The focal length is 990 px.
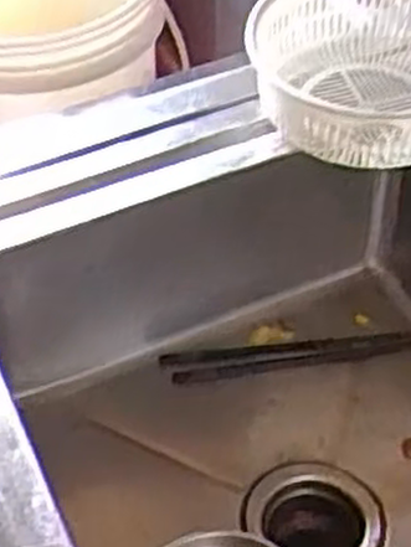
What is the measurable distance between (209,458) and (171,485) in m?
0.053

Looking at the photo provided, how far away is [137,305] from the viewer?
95.8cm

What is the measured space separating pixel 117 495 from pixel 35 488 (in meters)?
0.266

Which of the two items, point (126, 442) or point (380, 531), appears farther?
point (126, 442)

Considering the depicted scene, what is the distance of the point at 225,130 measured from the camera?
2.939 ft

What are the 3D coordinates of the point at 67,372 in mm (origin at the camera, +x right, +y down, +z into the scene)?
(-133, 96, 940)

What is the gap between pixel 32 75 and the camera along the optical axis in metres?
0.987

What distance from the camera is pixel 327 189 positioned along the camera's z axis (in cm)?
96.8

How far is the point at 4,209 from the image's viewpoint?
0.822 metres

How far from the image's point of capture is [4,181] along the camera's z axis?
2.773ft

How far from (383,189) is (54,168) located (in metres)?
0.330

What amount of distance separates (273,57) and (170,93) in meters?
0.109

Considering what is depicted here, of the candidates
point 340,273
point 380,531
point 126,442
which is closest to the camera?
point 380,531

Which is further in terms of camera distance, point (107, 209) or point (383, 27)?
point (383, 27)

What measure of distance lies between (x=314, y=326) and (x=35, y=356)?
0.932 ft

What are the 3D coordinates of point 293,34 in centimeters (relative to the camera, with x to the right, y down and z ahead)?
(8.3, -22.8, 96.0)

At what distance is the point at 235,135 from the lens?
894mm

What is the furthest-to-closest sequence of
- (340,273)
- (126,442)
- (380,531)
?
(340,273), (126,442), (380,531)

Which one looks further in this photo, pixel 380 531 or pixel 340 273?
pixel 340 273

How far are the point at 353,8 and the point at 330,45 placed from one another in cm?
4.0

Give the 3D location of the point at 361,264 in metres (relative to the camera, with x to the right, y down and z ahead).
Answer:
(0.158, -0.008, 1.017)

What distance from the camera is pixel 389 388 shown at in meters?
0.945

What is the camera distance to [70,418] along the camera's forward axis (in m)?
0.929
